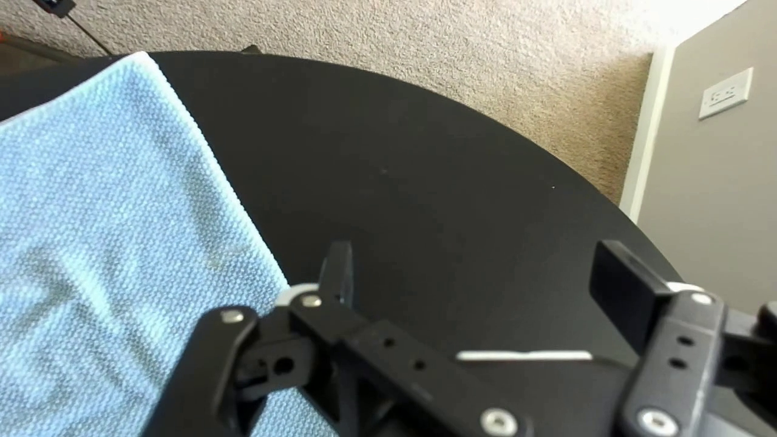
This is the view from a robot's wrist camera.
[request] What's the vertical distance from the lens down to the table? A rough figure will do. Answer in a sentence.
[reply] It's 0.40 m up.
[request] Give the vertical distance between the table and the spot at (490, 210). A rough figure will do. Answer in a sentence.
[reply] It's 0.00 m up.
